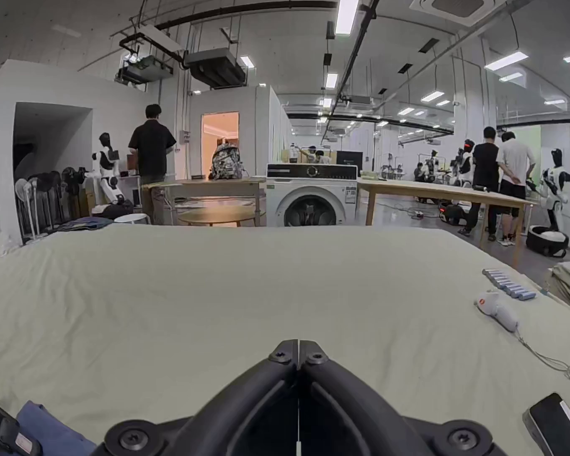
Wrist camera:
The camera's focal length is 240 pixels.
- farther target (the point at (318, 260), the point at (287, 76)): The point at (287, 76).
- less depth (the point at (486, 103) vs the point at (313, 322)): The point at (313, 322).
- the point at (348, 256) distance from viewpoint: 69.4 centimetres.
- camera range to the point at (225, 119): 637.2 centimetres.
- measured depth of the point at (369, 314): 41.2 centimetres.
- the point at (287, 76) distance from the point at (486, 103): 662.9 centimetres.
- range the point at (225, 119) to the point at (348, 256): 681.7 centimetres.
